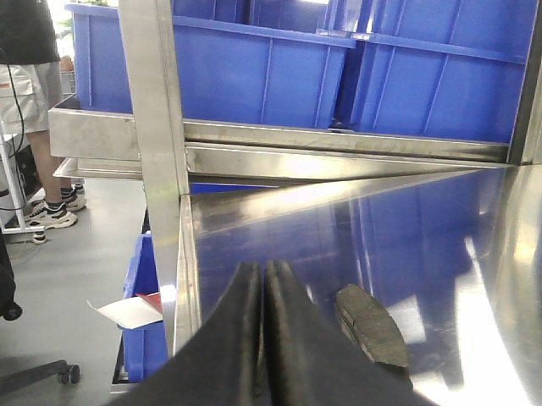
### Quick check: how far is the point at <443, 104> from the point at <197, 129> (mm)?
~442 mm

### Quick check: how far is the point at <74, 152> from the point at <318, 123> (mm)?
~409 mm

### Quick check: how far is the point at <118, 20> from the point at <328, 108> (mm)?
~371 mm

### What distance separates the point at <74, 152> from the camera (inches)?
~25.0 in

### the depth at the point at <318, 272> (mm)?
~429 mm

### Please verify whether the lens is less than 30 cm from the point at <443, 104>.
No

